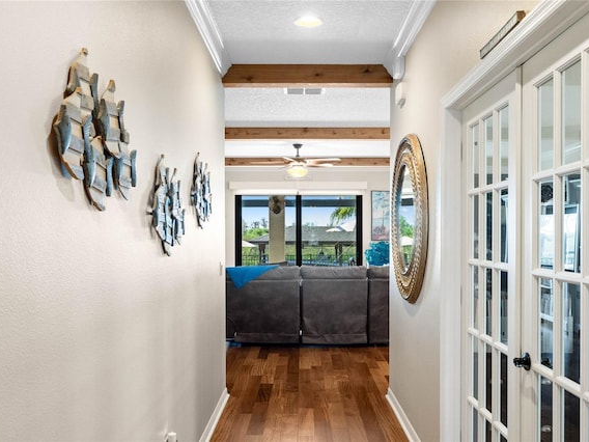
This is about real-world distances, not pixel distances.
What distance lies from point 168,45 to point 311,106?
3.23 m

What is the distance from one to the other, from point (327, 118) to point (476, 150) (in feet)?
12.7

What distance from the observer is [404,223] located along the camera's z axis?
10.9ft

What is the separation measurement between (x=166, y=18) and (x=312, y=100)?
9.93 ft

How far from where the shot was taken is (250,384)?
4325mm

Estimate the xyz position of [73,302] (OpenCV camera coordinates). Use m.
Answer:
(-0.55, 0.20, 1.27)

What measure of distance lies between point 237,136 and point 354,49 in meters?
3.12

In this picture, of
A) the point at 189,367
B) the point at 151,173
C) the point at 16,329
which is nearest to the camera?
the point at 16,329

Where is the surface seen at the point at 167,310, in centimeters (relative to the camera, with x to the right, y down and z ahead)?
(-55, 39, 222)

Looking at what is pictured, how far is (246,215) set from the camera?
1009 centimetres

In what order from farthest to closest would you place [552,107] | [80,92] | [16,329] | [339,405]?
[339,405] → [552,107] → [80,92] → [16,329]

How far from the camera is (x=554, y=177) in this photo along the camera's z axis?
60.2 inches

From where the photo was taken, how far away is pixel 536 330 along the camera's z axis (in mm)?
1669

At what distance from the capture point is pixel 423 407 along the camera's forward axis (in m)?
2.88

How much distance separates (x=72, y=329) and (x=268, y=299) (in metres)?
4.38

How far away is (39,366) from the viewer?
111cm

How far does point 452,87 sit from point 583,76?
98cm

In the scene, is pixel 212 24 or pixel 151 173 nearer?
pixel 151 173

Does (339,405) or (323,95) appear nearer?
(339,405)

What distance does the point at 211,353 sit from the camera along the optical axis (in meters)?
3.33

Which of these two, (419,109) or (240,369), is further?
(240,369)

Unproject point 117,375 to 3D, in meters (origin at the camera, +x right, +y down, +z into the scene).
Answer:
(-0.56, 0.48, 1.60)

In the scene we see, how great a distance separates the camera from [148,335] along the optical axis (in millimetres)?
1948
